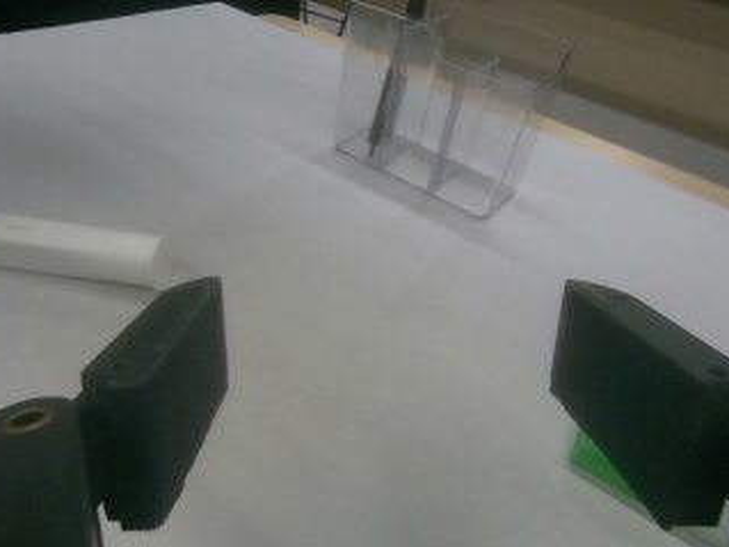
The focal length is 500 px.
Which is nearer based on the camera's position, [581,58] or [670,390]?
[670,390]

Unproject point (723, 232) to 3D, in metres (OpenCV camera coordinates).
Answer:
(0.259, -0.030, 0.367)

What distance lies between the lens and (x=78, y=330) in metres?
0.211

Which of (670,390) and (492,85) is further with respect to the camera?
(492,85)

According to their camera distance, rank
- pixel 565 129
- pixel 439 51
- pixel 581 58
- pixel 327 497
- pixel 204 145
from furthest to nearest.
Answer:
pixel 581 58, pixel 565 129, pixel 204 145, pixel 439 51, pixel 327 497

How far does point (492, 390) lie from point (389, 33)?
213 mm

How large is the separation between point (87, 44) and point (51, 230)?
30.6 centimetres

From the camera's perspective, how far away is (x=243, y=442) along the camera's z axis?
0.186 m

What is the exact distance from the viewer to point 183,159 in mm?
326

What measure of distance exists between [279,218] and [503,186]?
0.467ft

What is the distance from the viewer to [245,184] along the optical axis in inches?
12.40

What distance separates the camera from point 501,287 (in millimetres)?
279

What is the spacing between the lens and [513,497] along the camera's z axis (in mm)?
188

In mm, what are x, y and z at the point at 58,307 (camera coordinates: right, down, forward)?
(-139, 16, 218)

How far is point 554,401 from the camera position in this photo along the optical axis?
0.740 feet

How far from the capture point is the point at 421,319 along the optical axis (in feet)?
0.823

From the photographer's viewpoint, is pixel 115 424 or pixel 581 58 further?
pixel 581 58

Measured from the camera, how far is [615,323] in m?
0.083

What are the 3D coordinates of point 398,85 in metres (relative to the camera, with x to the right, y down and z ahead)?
(0.021, -0.117, 0.311)

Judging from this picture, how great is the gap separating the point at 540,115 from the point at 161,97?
285 millimetres

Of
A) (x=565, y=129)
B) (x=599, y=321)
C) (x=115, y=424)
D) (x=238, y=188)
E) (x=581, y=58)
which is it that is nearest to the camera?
(x=115, y=424)

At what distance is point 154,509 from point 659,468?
7.3 cm

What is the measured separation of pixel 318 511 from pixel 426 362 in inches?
3.32
